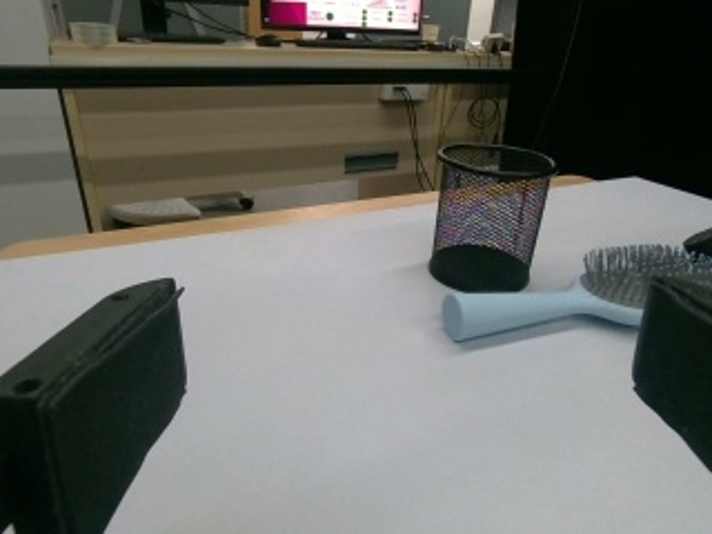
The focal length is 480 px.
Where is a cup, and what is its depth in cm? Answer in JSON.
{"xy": [495, 174], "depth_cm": 33.0}
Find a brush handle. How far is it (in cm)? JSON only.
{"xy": [479, 314], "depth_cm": 31.1}
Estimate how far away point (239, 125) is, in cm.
144.7
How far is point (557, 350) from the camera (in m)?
0.313
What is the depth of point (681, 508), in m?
0.209
